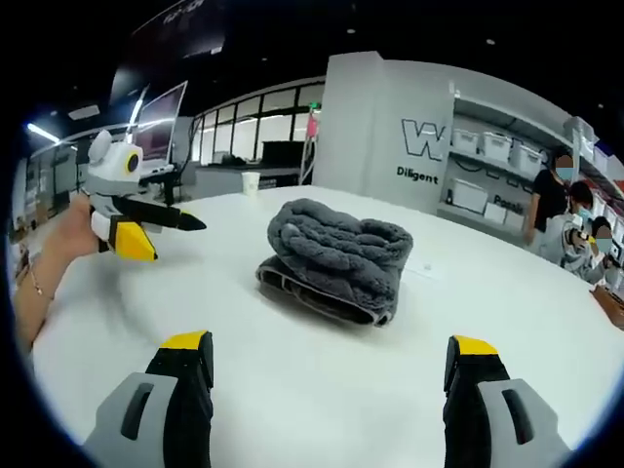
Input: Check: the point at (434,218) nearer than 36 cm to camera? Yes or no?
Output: no
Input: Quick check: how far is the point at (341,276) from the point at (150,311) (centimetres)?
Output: 21.2 cm
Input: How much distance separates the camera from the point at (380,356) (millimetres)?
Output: 165 mm
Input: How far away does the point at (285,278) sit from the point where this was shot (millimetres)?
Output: 221 mm
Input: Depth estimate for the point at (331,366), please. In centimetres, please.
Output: 15.3 cm
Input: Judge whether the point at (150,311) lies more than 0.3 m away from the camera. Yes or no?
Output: no
